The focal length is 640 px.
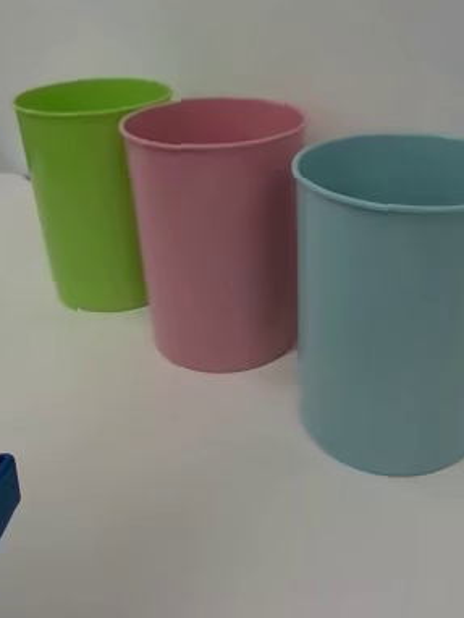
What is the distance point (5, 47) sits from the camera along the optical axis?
962 mm

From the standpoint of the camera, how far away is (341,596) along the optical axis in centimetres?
39.9

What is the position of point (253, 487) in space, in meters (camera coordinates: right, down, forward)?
(0.016, 0.133, 0.480)

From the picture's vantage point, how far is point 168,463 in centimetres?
50.6

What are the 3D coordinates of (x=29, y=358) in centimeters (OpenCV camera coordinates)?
(-19.9, 4.8, 63.6)

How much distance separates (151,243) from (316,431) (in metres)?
0.216

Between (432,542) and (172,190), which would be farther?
(172,190)

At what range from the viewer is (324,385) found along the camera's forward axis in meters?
0.479

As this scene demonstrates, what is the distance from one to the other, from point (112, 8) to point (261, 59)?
242mm

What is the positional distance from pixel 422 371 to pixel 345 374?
5.5cm

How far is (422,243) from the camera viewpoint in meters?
0.379

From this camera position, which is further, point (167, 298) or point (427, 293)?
point (167, 298)

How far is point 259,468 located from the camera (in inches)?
19.55

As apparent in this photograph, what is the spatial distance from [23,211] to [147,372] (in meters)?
0.485

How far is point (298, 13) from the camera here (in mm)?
582

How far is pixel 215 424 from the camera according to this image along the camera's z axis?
542 millimetres

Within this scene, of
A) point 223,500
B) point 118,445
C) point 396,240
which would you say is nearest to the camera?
point 396,240
